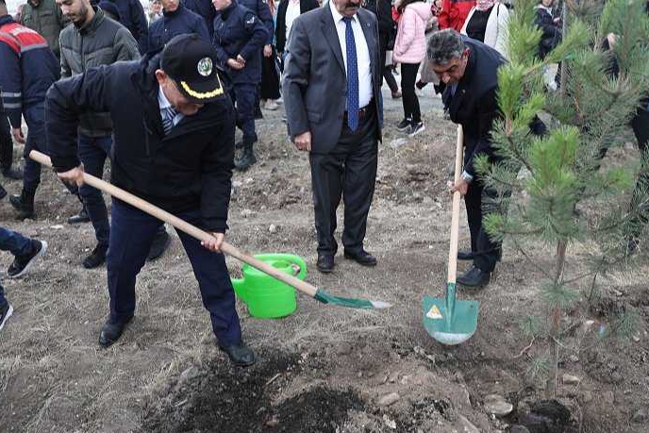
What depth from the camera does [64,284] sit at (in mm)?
4147

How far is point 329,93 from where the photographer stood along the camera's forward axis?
382cm

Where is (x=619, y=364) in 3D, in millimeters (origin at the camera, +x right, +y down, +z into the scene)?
(1648, 828, 3227)

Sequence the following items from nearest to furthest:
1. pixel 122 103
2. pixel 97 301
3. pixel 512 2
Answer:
pixel 512 2
pixel 122 103
pixel 97 301

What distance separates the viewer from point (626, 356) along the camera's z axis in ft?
10.8

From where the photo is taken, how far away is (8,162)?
6532mm

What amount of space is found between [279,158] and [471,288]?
354 centimetres

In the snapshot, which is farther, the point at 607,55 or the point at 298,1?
the point at 298,1

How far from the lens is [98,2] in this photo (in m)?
6.11

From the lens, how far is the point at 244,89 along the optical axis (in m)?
6.33

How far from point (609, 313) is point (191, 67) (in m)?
2.98

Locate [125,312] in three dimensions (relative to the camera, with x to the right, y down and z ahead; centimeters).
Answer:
(-119, 58, 341)

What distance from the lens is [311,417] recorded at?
270cm

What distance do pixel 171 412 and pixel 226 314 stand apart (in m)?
0.58

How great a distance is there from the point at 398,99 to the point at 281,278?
6563 mm

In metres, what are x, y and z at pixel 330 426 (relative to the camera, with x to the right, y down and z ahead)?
(0.03, 0.98, 2.66)

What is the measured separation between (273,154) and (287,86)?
3184mm

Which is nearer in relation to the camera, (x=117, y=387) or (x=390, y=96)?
(x=117, y=387)

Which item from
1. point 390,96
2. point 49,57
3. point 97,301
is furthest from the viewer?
point 390,96

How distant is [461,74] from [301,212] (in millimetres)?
2543

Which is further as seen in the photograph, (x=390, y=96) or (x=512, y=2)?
(x=390, y=96)

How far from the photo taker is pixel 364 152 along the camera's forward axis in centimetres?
408

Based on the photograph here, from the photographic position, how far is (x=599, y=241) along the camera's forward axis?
2.42 meters
